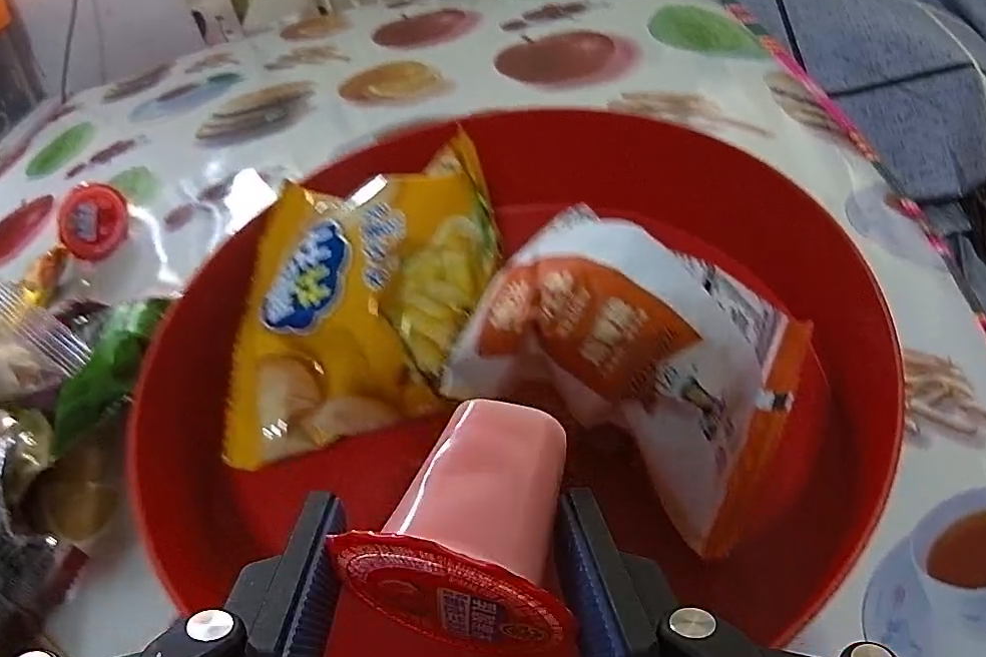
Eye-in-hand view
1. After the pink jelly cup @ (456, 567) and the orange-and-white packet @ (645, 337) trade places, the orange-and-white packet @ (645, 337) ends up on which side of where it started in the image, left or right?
Left
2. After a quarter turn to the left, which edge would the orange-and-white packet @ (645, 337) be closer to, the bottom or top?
Top
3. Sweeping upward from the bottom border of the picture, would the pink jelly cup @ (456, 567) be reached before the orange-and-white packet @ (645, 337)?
Yes
